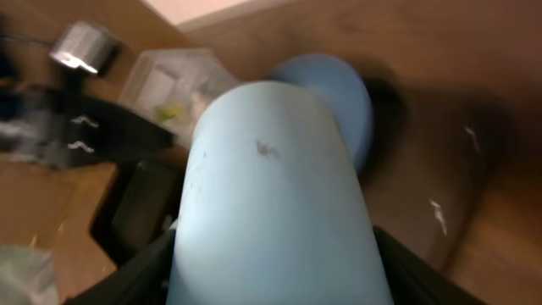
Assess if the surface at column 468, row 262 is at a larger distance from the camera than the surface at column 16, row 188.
no
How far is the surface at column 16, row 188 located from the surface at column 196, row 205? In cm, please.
96.6 centimetres
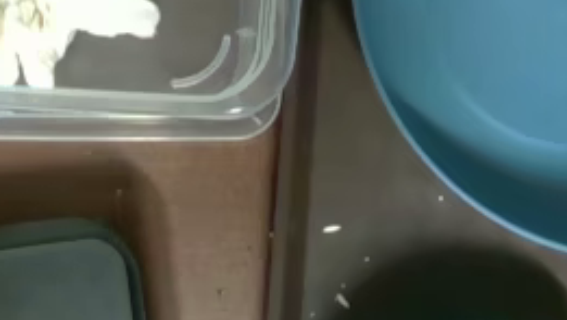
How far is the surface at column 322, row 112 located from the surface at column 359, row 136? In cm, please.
1.8 centimetres
